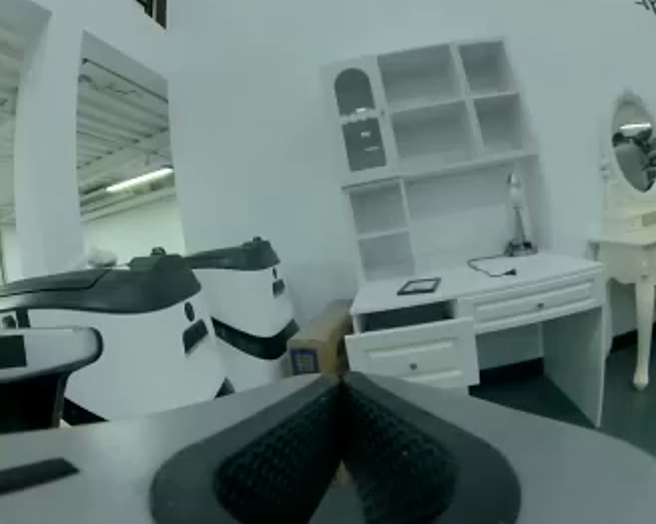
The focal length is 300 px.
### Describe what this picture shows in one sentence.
A gripper's dark textured fingers point towards a white desk with a hutch and an open drawer, with white and black machines to the left and a dressing table with an oval mirror to the right.

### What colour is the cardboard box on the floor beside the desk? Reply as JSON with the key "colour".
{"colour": "brown"}

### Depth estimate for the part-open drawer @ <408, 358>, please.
88 cm.

